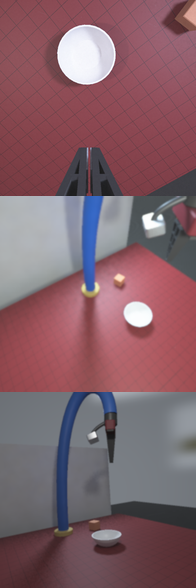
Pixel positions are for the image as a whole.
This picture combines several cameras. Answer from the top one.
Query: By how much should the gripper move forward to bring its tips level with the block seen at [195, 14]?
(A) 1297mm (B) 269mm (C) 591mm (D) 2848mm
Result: (B)
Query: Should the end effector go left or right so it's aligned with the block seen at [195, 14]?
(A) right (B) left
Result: (A)
